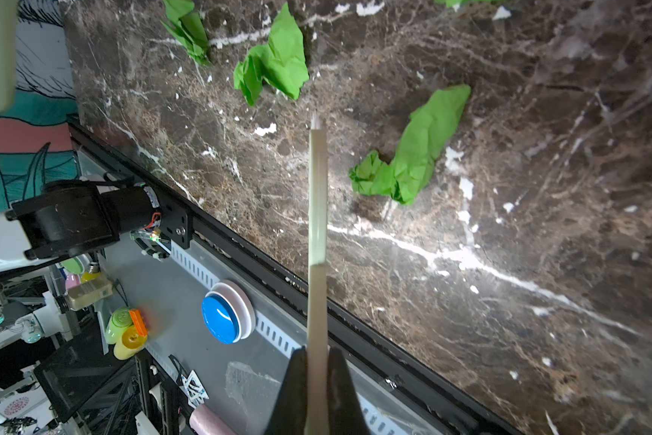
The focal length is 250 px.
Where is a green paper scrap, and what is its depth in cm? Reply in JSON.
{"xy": [273, 63], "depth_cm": 22.8}
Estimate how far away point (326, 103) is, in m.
0.224
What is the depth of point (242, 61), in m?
0.260
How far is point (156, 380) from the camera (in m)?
0.702
